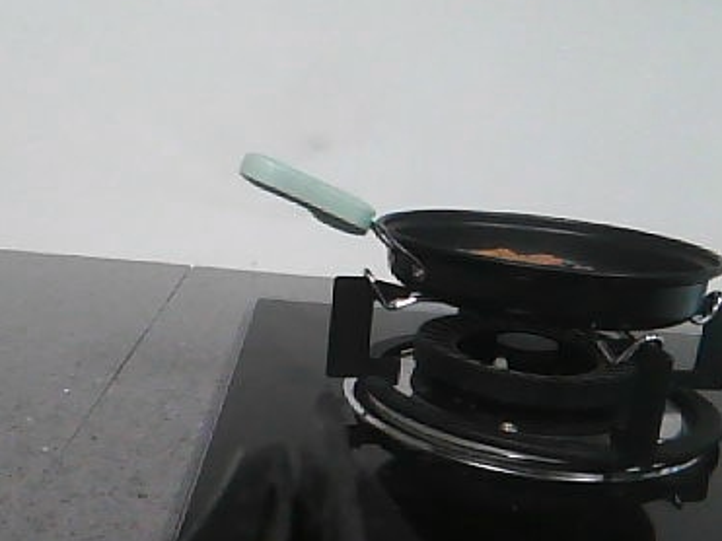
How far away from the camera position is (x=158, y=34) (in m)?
0.697

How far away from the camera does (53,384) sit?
471 millimetres

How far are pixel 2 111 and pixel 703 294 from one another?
51.6 cm

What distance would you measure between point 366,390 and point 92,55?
385 mm

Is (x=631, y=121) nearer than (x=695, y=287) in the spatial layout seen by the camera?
No

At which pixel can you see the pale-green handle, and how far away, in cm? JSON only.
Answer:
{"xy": [302, 189], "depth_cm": 40.1}

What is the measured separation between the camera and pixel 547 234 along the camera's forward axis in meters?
0.541

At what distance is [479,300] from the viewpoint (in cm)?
41.1

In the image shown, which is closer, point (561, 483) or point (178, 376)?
point (561, 483)

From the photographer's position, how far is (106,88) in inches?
27.77

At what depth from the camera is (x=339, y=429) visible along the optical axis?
44.0 cm

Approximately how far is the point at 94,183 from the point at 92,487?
1.313 ft

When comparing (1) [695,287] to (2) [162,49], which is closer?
(1) [695,287]

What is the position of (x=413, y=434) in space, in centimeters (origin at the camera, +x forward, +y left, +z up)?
(41.9, -2.3, -7.2)

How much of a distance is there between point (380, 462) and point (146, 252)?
38.4 cm

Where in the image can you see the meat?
(520, 252)

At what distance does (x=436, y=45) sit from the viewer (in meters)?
0.704

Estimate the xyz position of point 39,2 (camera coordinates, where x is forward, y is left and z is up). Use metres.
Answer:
(0.689, 0.233, 0.194)

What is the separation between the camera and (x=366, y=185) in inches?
28.68
